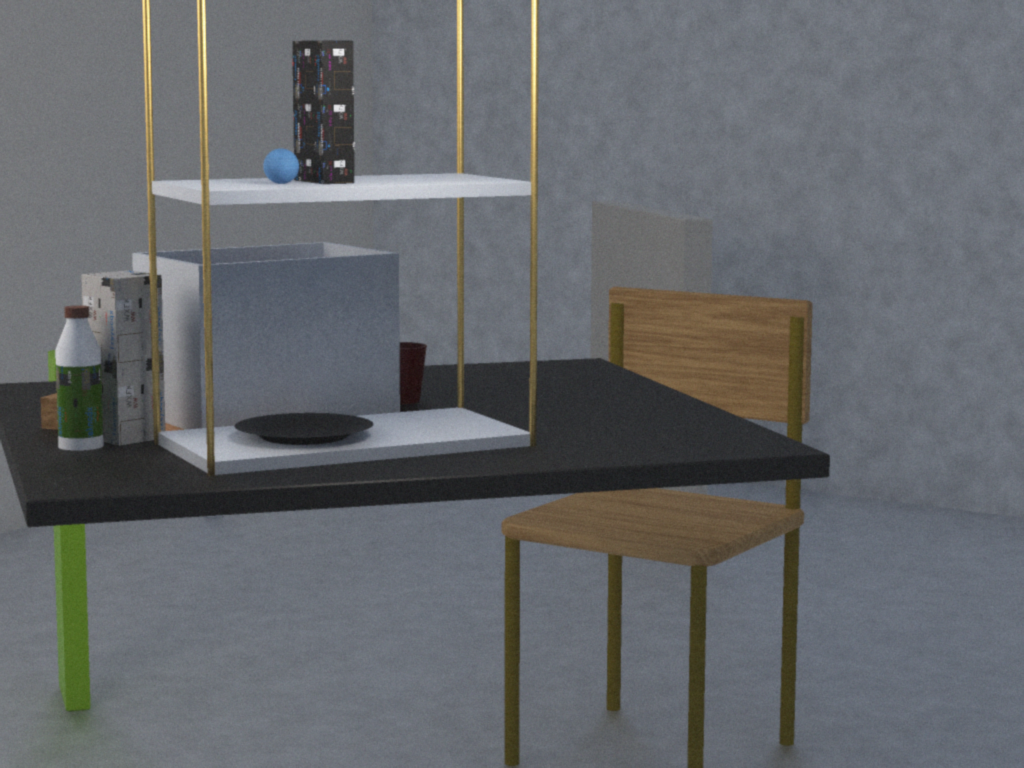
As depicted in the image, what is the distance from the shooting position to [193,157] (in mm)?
6096

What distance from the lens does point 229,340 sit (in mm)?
2634

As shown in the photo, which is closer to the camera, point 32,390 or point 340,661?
point 32,390

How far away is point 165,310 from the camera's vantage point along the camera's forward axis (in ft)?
8.82

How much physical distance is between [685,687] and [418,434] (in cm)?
182.9

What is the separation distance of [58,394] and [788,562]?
171.3 centimetres

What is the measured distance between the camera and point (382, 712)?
4060mm

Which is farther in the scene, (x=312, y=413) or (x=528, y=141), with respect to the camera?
(x=528, y=141)

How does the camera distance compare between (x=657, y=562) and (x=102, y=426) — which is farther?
(x=657, y=562)

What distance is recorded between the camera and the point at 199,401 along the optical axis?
103.45 inches

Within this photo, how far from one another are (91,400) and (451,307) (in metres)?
4.26

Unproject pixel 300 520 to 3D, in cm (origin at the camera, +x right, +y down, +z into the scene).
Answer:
(-59.6, 38.5, 573.7)

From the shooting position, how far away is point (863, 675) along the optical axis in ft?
14.15

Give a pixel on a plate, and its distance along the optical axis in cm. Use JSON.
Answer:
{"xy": [304, 427], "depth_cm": 257.9}

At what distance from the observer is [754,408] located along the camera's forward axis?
3826 millimetres

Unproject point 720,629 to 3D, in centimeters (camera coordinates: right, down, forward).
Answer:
(47.7, 56.2, 465.7)

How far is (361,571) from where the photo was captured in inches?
203.58

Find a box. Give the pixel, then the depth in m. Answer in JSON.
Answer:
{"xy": [323, 111], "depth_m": 2.445}

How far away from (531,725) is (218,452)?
5.581ft
